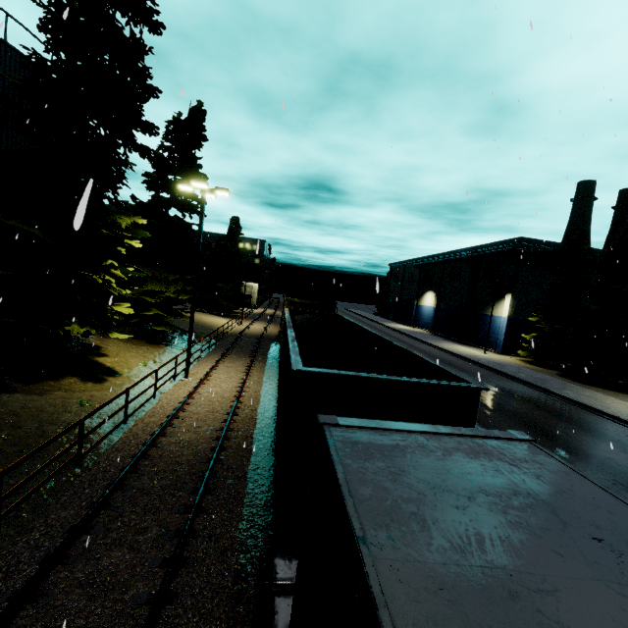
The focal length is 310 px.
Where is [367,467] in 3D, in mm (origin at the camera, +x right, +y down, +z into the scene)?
(447, 1283, 2623)

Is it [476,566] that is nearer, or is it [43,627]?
[476,566]

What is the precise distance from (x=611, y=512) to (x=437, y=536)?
5.30 ft

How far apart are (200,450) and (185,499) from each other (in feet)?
7.50

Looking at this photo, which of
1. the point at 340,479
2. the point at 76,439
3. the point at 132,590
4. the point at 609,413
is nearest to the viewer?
the point at 340,479

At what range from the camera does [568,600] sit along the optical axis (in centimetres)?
162

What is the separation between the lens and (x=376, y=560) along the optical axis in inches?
67.2

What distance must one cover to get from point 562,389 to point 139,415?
30361 millimetres

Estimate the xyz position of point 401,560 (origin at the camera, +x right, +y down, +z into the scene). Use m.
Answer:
(0.48, 1.36, 1.73)

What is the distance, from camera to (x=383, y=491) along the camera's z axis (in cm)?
233

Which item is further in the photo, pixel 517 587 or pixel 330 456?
pixel 330 456

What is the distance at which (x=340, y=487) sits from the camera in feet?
7.55

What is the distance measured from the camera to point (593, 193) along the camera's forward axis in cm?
4941

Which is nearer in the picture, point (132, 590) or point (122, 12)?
point (132, 590)

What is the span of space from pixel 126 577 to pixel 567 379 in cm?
3837

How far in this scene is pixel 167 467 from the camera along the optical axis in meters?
8.88

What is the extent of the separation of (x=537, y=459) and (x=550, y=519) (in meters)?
1.07

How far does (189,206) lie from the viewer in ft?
70.4

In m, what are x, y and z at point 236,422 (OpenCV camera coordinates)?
(-2.99, 4.21, 12.19)

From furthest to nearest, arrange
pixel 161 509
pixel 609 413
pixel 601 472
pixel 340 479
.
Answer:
pixel 609 413
pixel 601 472
pixel 161 509
pixel 340 479

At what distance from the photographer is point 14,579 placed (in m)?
5.34

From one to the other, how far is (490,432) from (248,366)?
17.9 m

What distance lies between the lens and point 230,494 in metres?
8.16
